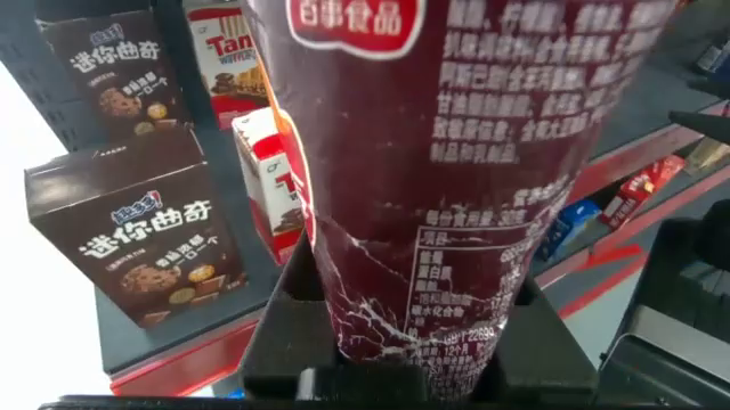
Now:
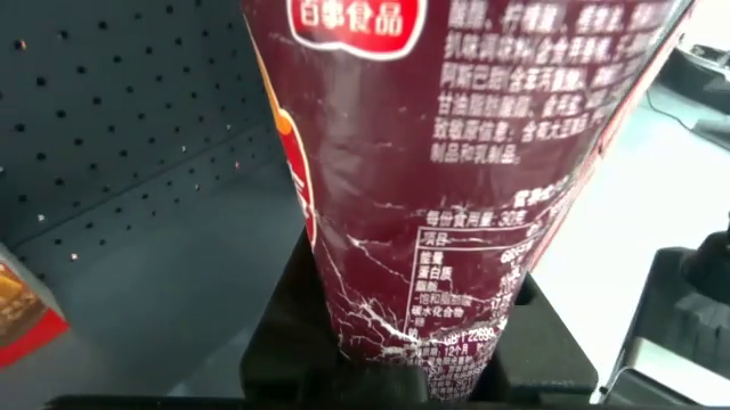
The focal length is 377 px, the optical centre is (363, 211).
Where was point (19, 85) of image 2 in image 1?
out of view
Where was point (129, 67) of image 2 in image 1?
out of view
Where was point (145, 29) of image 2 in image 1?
out of view
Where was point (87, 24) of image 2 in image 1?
out of view
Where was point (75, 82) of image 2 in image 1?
out of view
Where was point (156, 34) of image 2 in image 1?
out of view
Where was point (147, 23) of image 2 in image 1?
out of view
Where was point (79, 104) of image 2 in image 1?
out of view
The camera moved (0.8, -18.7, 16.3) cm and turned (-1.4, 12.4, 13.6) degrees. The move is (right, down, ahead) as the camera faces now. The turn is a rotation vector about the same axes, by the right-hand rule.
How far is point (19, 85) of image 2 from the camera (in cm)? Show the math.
Match in image 1: out of view, so can't triangulate
Estimated depth ≈ 23.4 cm
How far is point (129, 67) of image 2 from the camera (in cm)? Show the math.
Match in image 1: out of view, so can't triangulate
Estimated depth ≈ 27.7 cm
